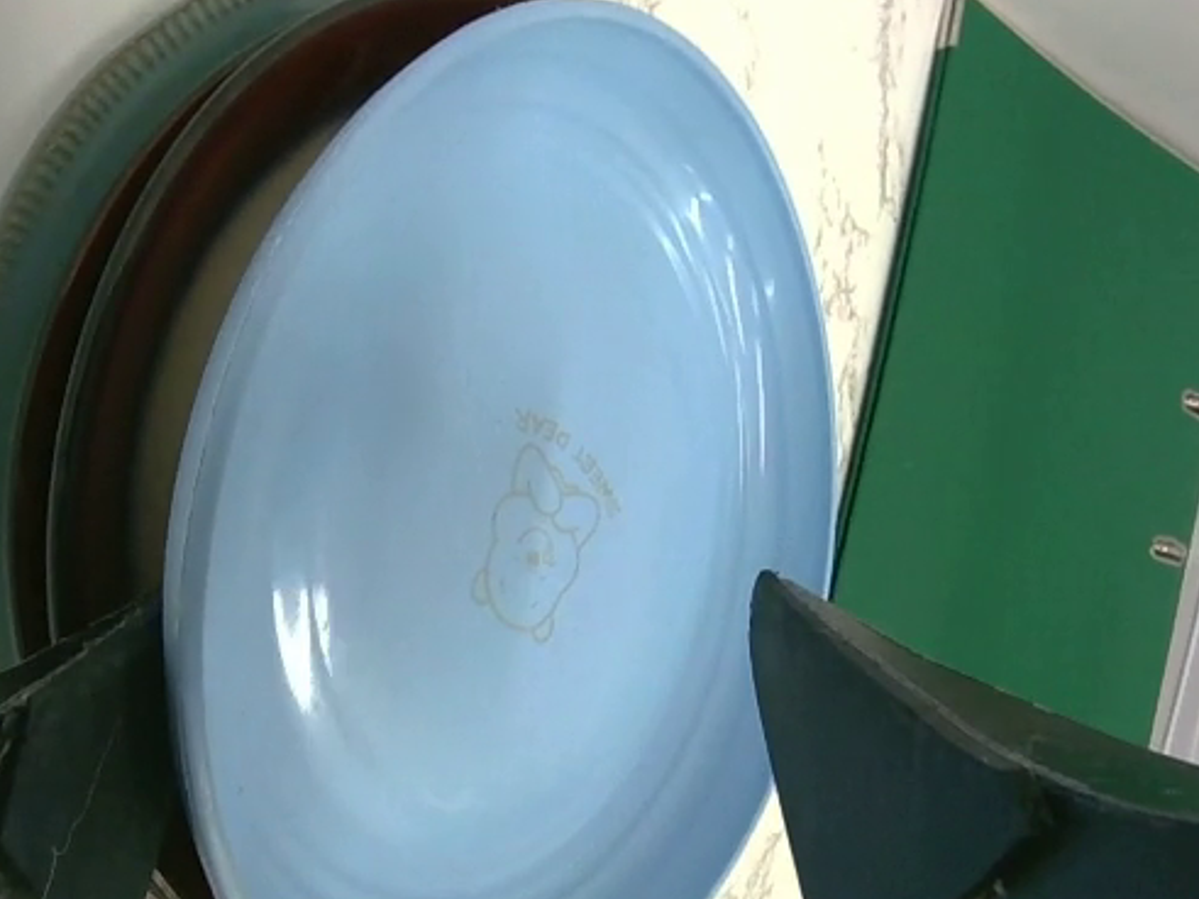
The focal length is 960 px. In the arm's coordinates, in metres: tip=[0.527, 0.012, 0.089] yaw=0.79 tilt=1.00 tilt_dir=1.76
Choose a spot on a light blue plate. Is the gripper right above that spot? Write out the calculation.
Light blue plate: at (506, 445)
Spot straight below the gripper: (359, 575)
Offset right in the picture: about 0.037 m
Offset up in the picture: about 0.021 m
Picture right, in the arm's axes = (cos(yaw), sin(yaw)) = (cos(0.79), sin(0.79)) = (0.704, 0.710)
Picture up, in the arm's axes = (-sin(yaw), cos(yaw)) = (-0.710, 0.704)
Move = offset right * picture right + offset up * picture up = 0.037 * (0.704, 0.710) + 0.021 * (-0.710, 0.704) = (0.011, 0.041) m
New position = tip + move = (0.527, 0.012) + (0.011, 0.041) = (0.538, 0.053) m
Length of the move = sqrt(0.011^2 + 0.041^2) = 0.042 m
Lined up (within 0.02 m)? 0.042 >= 0.02, so no
